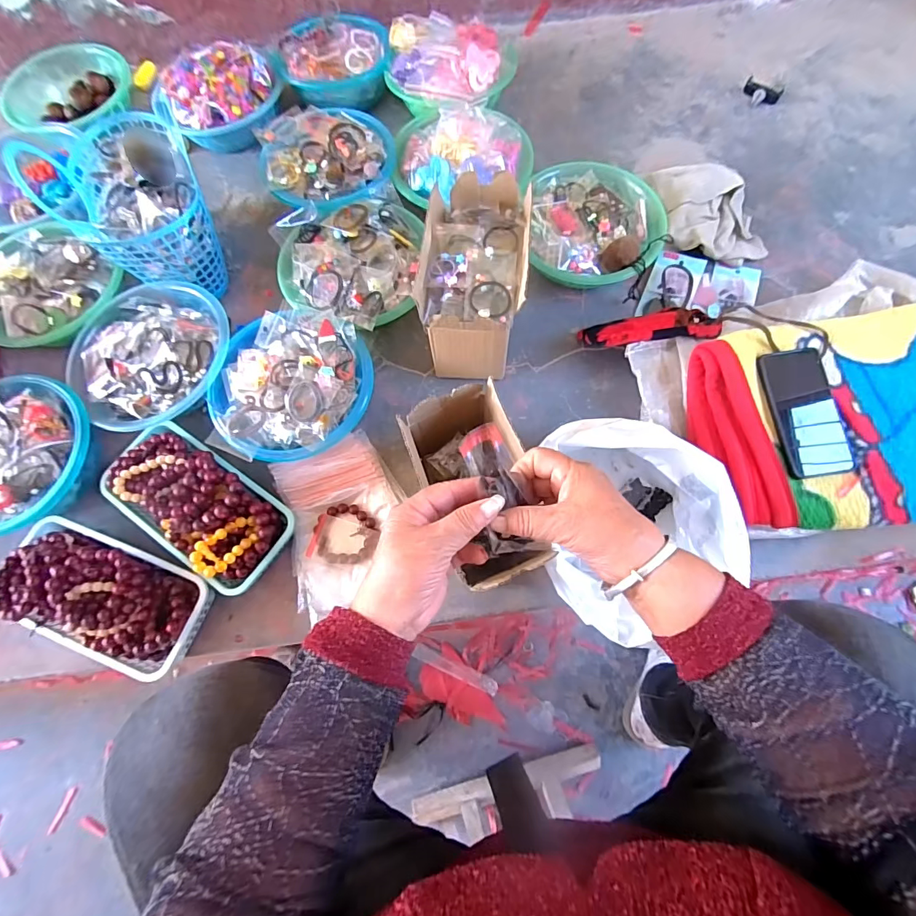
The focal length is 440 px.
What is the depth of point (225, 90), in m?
0.774
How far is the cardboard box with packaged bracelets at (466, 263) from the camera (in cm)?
63.2
